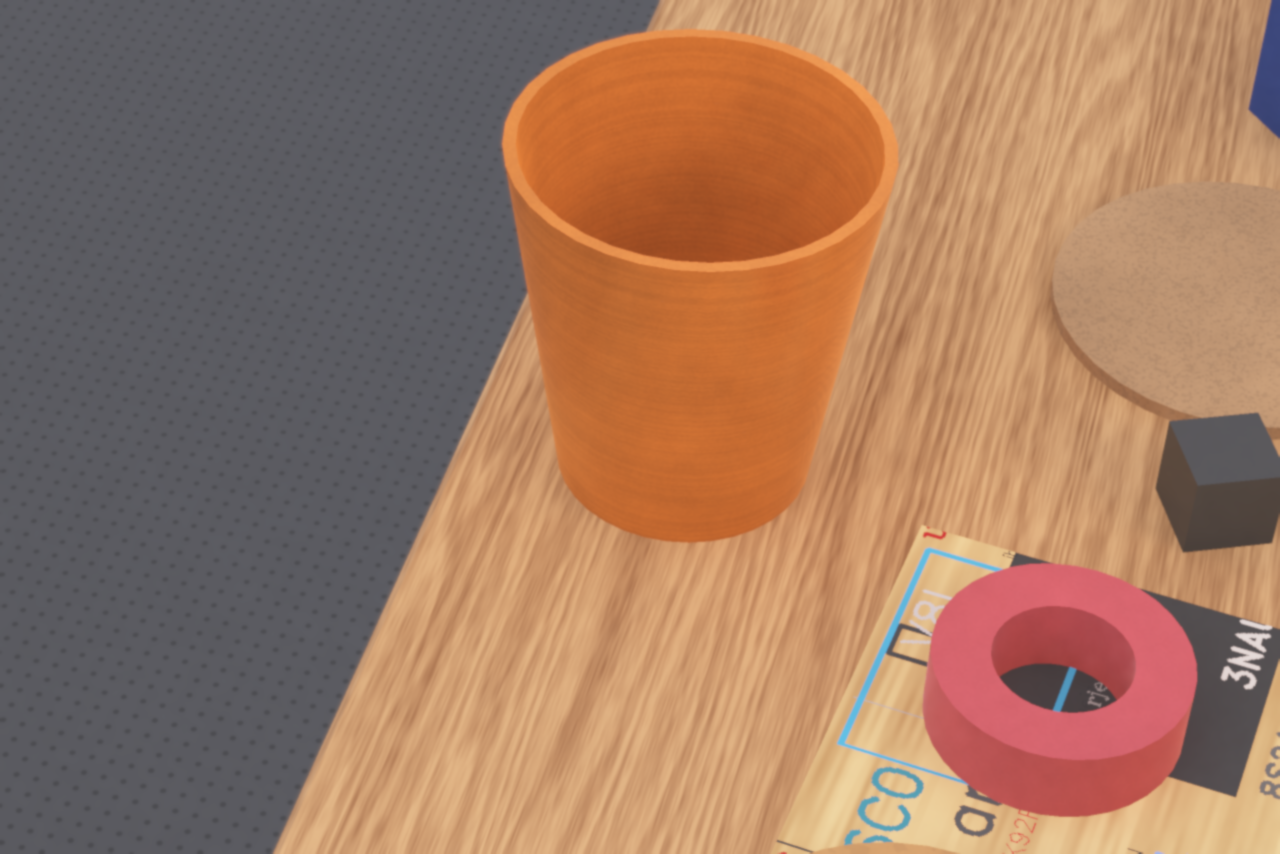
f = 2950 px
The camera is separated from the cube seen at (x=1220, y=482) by 691 millimetres.
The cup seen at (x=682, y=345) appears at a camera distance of 647 millimetres.
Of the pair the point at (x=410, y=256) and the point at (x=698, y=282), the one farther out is the point at (x=410, y=256).
